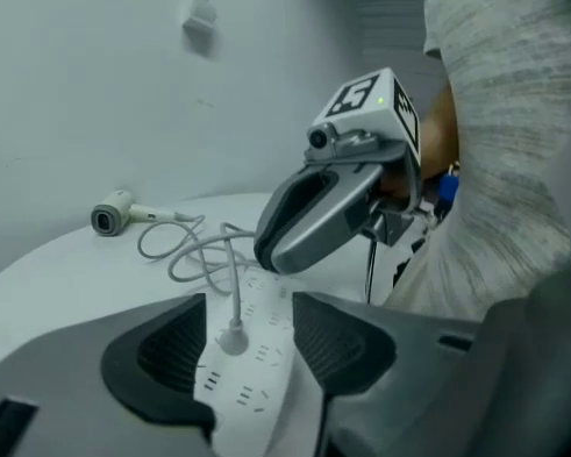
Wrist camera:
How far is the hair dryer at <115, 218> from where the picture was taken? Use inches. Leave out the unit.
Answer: 9.6
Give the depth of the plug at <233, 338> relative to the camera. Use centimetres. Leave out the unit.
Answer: 14.1
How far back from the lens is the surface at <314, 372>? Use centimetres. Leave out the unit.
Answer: 8.5
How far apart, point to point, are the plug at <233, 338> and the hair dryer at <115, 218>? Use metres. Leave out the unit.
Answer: 0.322
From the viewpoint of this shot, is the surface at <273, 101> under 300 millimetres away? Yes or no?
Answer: No
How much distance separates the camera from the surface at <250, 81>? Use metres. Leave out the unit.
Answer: 0.511
